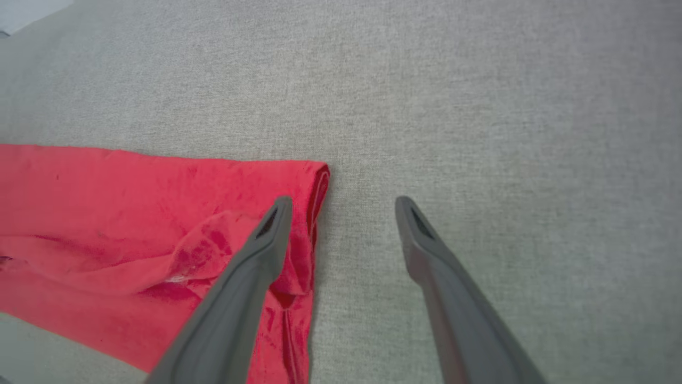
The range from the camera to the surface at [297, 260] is six inches.
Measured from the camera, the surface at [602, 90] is five inches away.
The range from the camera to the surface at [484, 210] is five inches.
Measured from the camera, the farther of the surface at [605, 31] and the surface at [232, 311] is the surface at [605, 31].
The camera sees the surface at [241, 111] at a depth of seven inches.
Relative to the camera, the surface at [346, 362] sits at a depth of five inches.
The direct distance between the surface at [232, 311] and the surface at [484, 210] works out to five inches.
